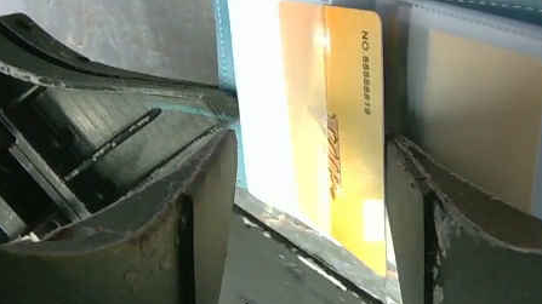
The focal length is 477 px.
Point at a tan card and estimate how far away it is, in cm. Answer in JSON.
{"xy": [476, 110], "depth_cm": 12.4}
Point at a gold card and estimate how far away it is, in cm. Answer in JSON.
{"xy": [348, 110], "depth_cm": 15.0}
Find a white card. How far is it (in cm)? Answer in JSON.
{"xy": [252, 86], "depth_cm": 19.2}
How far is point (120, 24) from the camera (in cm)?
32.0
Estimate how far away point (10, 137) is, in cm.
19.5
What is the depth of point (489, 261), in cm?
6.6
